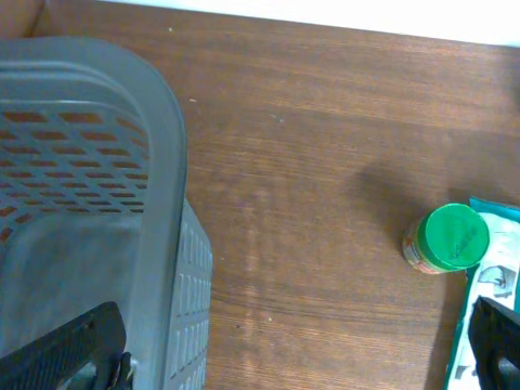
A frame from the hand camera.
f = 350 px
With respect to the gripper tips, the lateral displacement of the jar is 14.8 cm to the right.
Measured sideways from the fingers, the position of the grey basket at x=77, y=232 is 26.3 cm to the left.
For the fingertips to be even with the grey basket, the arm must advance 28.2 cm.
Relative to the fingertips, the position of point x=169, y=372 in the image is lower.
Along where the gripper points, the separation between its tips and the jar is 22.7 cm.
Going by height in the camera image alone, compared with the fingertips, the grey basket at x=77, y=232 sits higher.
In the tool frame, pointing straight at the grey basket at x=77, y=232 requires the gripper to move down.
